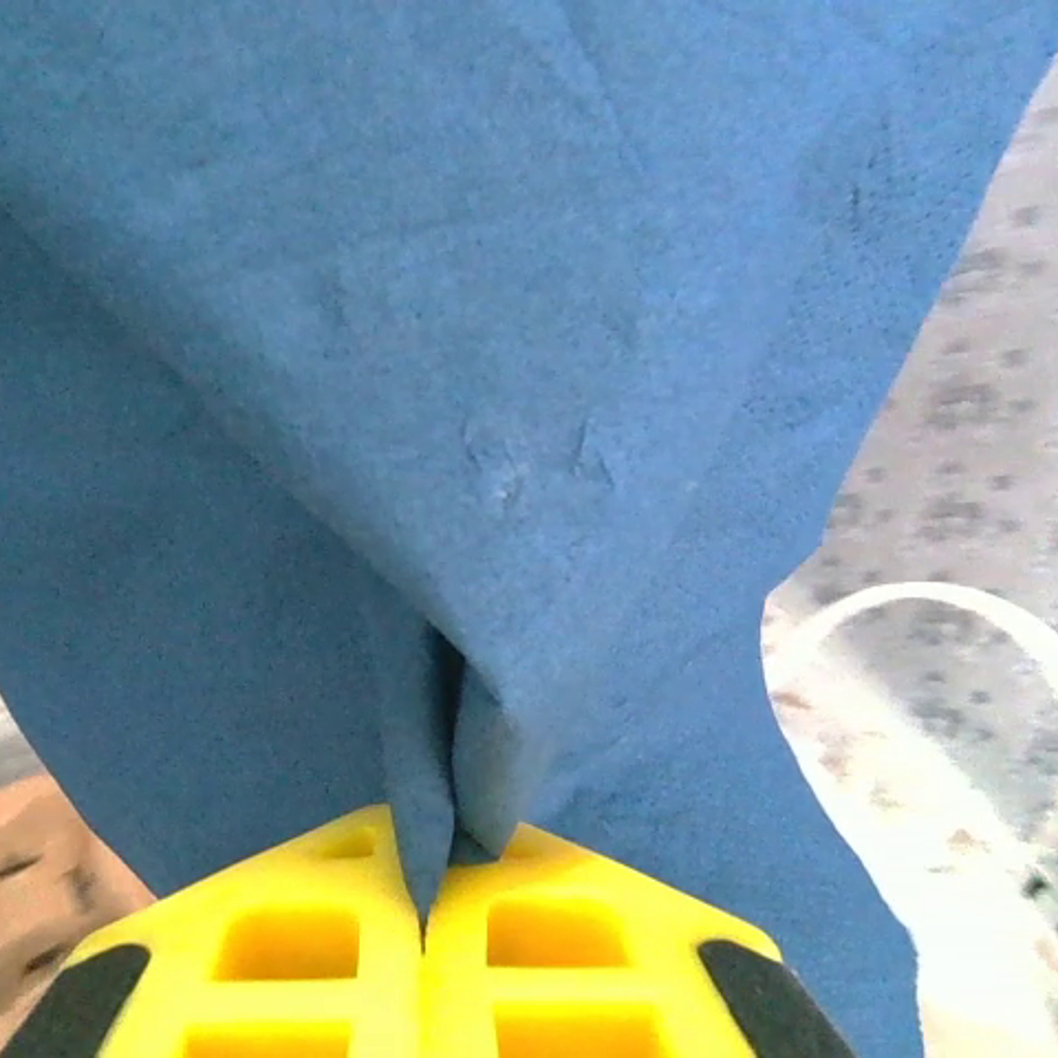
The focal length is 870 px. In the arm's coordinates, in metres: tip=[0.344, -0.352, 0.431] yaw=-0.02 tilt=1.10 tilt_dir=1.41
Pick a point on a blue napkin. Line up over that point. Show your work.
Blue napkin: pixel (351, 397)
Where the gripper would land: (417, 855)
Offset right in the picture ≈ -0.018 m
Offset up in the picture ≈ 0.013 m
Picture right, in the arm's axes = (cos(yaw), sin(yaw)) = (cos(-0.02), sin(-0.02)) = (1.000, -0.020)
Picture up, in the arm's axes = (-sin(yaw), cos(yaw)) = (0.020, 1.000)
Move = offset right × picture right + offset up × picture up = -0.018 × (1.000, -0.020) + 0.013 × (0.020, 1.000) = (-0.018, 0.013) m
New position = tip + move = (0.344, -0.352) + (-0.018, 0.013) = (0.326, -0.339) m
Distance to move = √((-0.018)² + 0.013²) = 0.022 m
Already lined up (within 0.02 m)? 0.022 ≥ 0.02, so no
